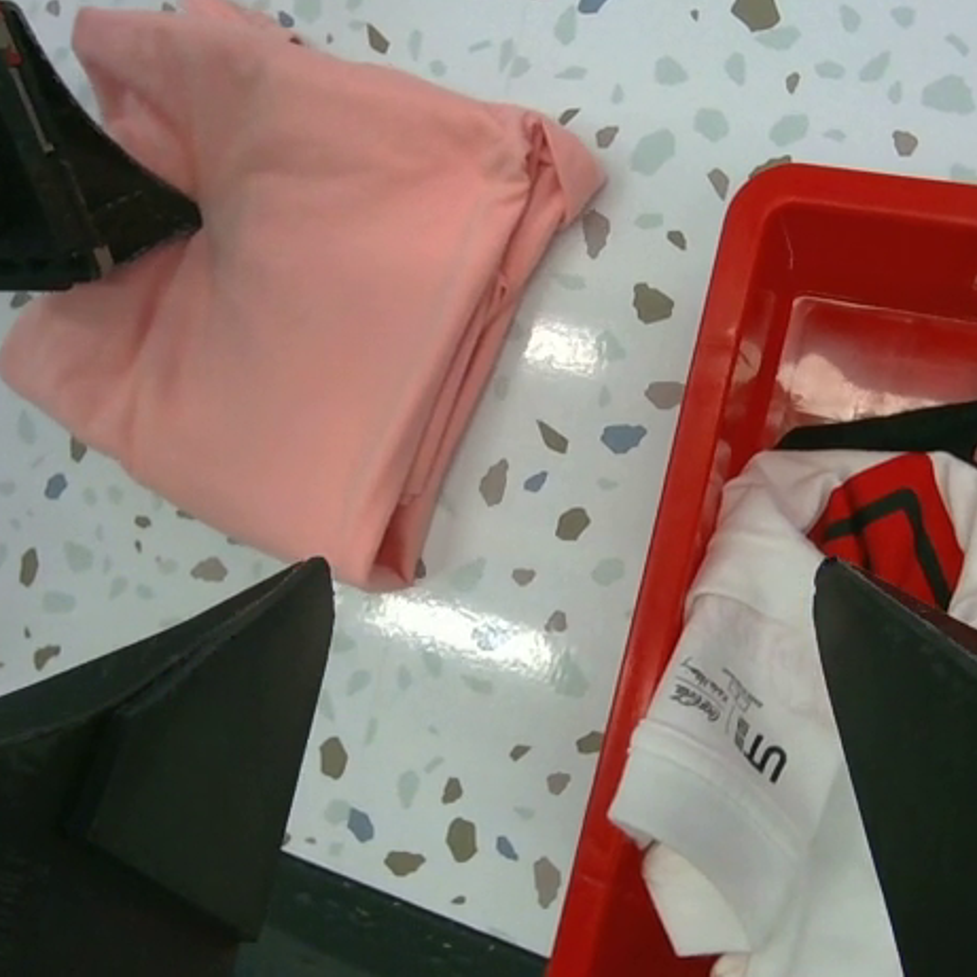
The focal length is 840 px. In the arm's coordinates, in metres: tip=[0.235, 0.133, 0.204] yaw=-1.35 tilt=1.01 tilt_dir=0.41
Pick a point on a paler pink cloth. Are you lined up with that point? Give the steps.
Paler pink cloth: pixel (280, 371)
Going straight down, the gripper lands at: (684, 575)
Error right in the image ≈ -0.187 m
Error up in the image ≈ 0.089 m
Image right, in the arm's axes = (cos(yaw), sin(yaw)) = (cos(-1.35), sin(-1.35)) = (0.219, -0.976)
Image up, in the arm's axes = (-sin(yaw), cos(yaw)) = (0.976, 0.219)
Move = error right × image right + error up × image up = -0.187 × (0.219, -0.976) + 0.089 × (0.976, 0.219) = (0.046, 0.202) m
Target = tip + move = (0.235, 0.133) + (0.046, 0.202) = (0.281, 0.335) m
Length of the move = √(0.046² + 0.202²) = 0.207 m
Lined up (within 0.02 m)? 0.207 ≥ 0.02, so no
